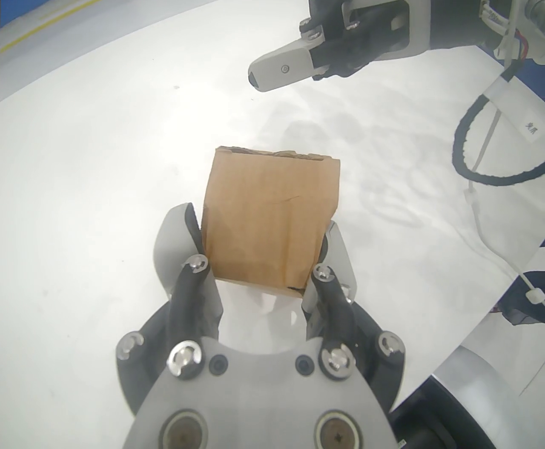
**Question:** What's the as-the-crow-flies distance from the spot at pixel (346, 23) to the spot at pixel (224, 8) (mm)? Just the number.
**Answer:** 365

**Question:** Which sits further from the lens, the spot at pixel (107, 387) or the spot at pixel (141, 340)?
**Answer:** spot at pixel (107, 387)

**Question:** How much distance separates the camera from the spot at pixel (224, 8) (mm)? Just the number.
**Answer:** 336

**Question:** what is distance of the spot at pixel (346, 23) to the camera
Use mm. Just the number.
**Answer:** 113

**Question:** Kindly provide the distance between the spot at pixel (206, 155) and the spot at pixel (107, 387). Use mm. Just the number.
**Answer:** 235

**Question:** Can you tell how far the spot at pixel (417, 314) is from the camera (mm)? Just the number.
**Answer:** 172

